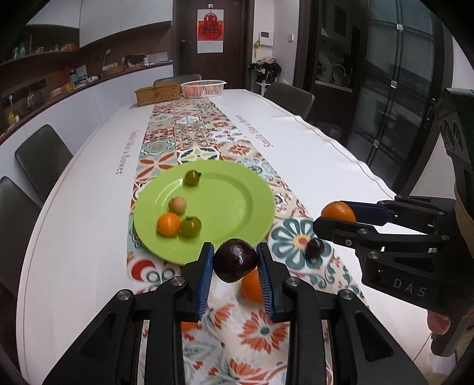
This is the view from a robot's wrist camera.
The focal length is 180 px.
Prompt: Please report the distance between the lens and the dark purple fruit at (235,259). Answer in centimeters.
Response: The estimated depth of the dark purple fruit at (235,259) from the camera is 10.6 centimeters.

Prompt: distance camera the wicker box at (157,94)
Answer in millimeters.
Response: In this image, the depth of the wicker box at (157,94) is roughly 810 millimeters.

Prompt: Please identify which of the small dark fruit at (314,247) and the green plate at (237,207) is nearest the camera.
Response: The small dark fruit at (314,247) and the green plate at (237,207) differ in depth, and the closer of them is the small dark fruit.

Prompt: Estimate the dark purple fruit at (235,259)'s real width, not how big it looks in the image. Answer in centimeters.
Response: The dark purple fruit at (235,259) measures 2.9 centimeters across.

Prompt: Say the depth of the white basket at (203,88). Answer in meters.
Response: The range from the camera to the white basket at (203,88) is 0.818 meters.

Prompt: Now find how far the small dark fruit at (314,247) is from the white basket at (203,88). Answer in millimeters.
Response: The distance of the white basket at (203,88) from the small dark fruit at (314,247) is about 931 millimeters.

